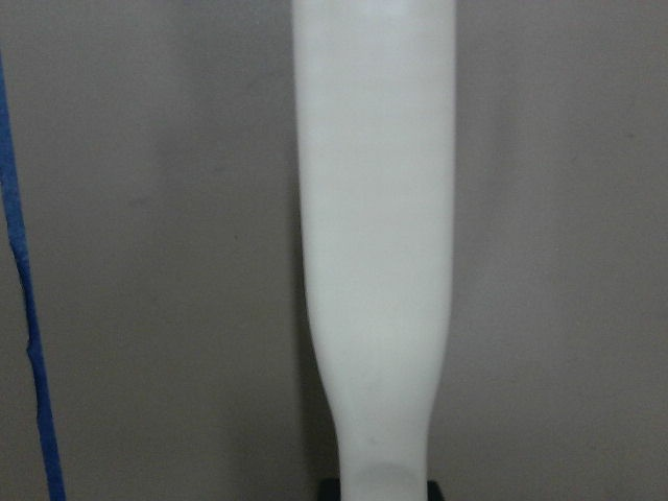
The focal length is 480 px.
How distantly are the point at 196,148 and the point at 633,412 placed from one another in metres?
0.31

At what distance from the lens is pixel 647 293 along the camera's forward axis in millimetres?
289

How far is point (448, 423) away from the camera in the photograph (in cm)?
30.4

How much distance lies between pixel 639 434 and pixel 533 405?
0.07 metres

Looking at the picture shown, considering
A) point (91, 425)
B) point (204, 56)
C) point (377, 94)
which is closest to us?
point (377, 94)

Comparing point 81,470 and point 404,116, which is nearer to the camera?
point 404,116

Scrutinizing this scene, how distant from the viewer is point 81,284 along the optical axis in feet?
0.92

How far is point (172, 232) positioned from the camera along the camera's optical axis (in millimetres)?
274

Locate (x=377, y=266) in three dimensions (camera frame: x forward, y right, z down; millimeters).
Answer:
(114, 10, 4)

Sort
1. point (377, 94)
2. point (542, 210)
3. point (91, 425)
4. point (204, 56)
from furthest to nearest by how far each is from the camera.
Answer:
point (91, 425), point (542, 210), point (204, 56), point (377, 94)

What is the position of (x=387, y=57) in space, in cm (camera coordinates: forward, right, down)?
(10.9, 1.2, -4.3)

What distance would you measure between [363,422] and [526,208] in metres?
0.20

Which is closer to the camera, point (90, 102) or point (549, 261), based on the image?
point (90, 102)

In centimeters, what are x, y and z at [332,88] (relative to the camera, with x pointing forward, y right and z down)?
(11.2, -0.1, -3.7)

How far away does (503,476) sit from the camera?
0.31 meters

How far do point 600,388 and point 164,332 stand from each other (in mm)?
271

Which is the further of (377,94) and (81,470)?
(81,470)

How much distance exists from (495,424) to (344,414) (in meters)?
0.22

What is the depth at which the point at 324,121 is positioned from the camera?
115 mm

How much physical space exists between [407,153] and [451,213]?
2.2cm

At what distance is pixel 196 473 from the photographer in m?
0.31

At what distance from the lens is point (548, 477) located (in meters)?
0.31

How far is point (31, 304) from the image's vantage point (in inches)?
11.08
